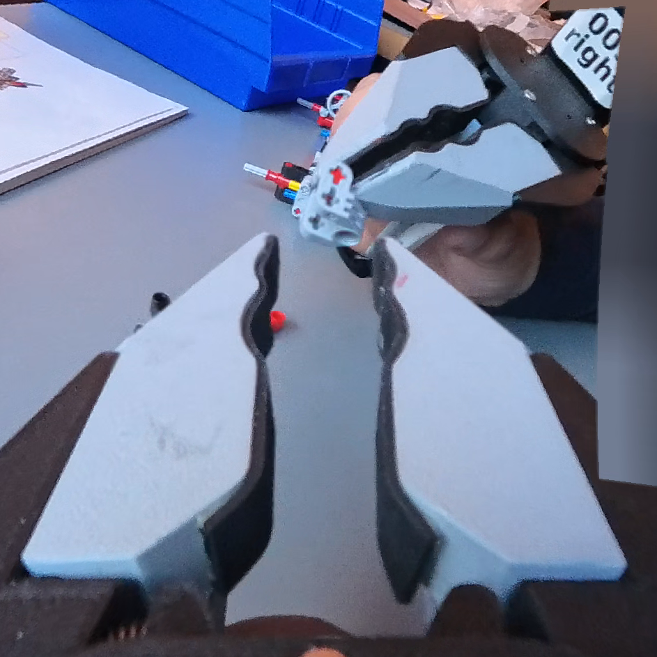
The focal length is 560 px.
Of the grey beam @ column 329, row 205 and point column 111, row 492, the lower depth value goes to point column 111, row 492.
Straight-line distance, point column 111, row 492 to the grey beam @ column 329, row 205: 0.092 metres.
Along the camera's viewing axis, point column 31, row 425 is 0.082 metres out.
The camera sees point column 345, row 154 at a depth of 0.149 metres.
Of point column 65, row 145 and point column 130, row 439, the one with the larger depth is point column 65, row 145.
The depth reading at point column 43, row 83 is 0.381 metres.
